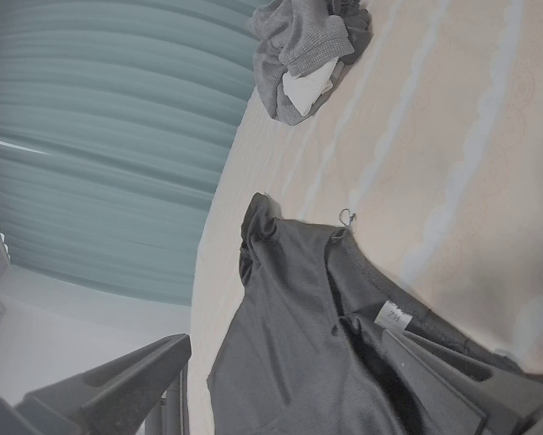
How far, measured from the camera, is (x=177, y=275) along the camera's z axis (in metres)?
2.15

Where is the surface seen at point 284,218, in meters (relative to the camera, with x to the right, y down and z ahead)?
(0.019, 0.001, 0.304)

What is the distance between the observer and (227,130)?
1468 millimetres

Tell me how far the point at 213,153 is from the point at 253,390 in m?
1.54

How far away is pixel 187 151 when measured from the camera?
4.871 feet

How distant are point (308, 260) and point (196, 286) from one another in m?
1.14

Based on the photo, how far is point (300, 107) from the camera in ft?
0.96

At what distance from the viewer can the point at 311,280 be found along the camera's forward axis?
7.72 inches

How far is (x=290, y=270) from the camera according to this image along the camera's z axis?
23.4 centimetres

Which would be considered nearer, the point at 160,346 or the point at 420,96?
the point at 160,346

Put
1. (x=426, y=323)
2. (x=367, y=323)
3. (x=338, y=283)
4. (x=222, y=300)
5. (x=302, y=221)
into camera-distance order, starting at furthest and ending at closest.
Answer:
1. (x=222, y=300)
2. (x=302, y=221)
3. (x=338, y=283)
4. (x=367, y=323)
5. (x=426, y=323)

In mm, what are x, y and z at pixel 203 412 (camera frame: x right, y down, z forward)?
(-231, 621, 503)

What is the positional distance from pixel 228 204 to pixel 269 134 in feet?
1.11

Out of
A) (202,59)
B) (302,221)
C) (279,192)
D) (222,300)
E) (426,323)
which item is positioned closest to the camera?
(426,323)

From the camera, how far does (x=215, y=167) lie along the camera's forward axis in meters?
1.60

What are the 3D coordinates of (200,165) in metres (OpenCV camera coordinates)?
(-0.544, -0.403, 1.571)

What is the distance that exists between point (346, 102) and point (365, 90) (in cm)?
3.2

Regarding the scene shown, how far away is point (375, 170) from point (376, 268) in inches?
3.31

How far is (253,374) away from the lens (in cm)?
26.1

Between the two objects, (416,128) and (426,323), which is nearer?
(426,323)

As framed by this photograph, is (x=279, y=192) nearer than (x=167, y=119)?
Yes

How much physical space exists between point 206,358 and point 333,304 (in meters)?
0.62

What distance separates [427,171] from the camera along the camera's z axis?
0.12m
